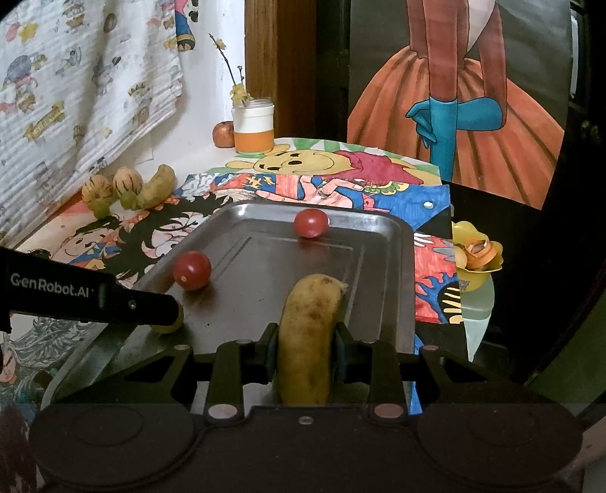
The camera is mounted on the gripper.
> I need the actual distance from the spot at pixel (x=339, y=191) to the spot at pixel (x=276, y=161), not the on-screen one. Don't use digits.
Twenty centimetres.
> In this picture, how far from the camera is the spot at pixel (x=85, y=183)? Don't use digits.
Thirty centimetres.
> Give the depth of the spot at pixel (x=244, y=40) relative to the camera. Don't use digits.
Forty-six centimetres.
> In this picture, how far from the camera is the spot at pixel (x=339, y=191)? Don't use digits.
Thirty-one centimetres.
